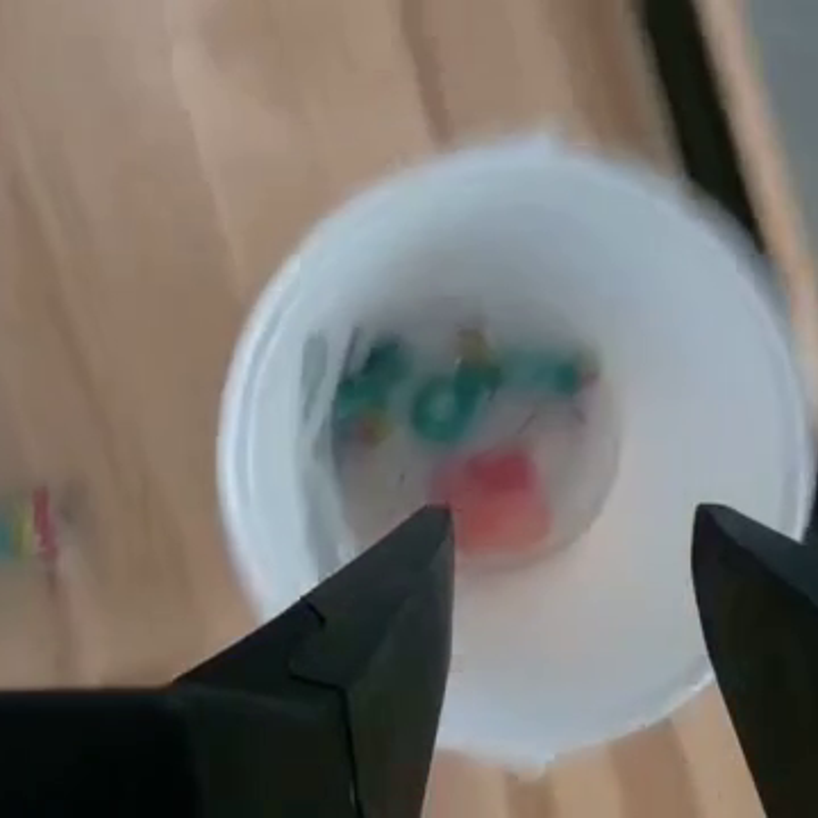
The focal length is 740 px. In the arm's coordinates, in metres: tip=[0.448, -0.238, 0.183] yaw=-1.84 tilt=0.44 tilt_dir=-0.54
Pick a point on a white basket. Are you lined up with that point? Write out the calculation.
White basket: pixel (512, 444)
Where the gripper would land: (484, 488)
Gap right in the image ≈ 0.011 m
Gap up in the image ≈ 0.017 m
Image right, in the arm's axes = (cos(yaw), sin(yaw)) = (cos(-1.84), sin(-1.84)) = (-0.266, -0.964)
Image up, in the arm's axes = (-sin(yaw), cos(yaw)) = (0.964, -0.266)
Move = gap right × image right + gap up × image up = 0.011 × (-0.266, -0.964) + 0.017 × (0.964, -0.266) = (0.013, -0.015) m
Goal = tip + move = (0.448, -0.238) + (0.013, -0.015) = (0.461, -0.253) m
Length of the move = √(0.013² + (-0.015)²) = 0.01985 m
Lined up (within 0.02 m)? 0.01985 < 0.02, so yes
